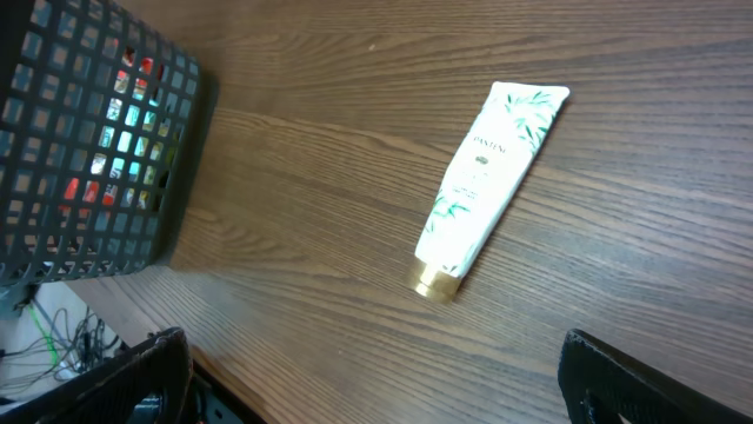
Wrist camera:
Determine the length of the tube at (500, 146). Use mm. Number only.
213

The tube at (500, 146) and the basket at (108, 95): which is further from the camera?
basket

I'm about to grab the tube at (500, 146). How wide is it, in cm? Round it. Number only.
6

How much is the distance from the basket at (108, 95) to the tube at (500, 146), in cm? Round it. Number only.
47

